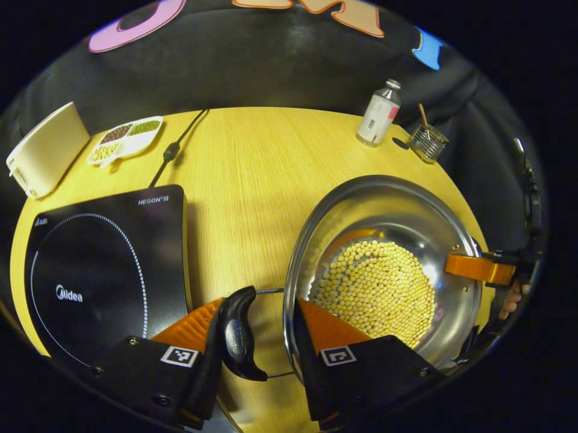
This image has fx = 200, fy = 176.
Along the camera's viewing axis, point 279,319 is 6 inches out.
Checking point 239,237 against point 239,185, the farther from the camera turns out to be point 239,185.
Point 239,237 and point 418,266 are 9 inches apart.
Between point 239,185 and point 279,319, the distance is 7 inches.
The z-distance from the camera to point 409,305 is 7 inches.
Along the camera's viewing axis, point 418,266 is 8 inches out.
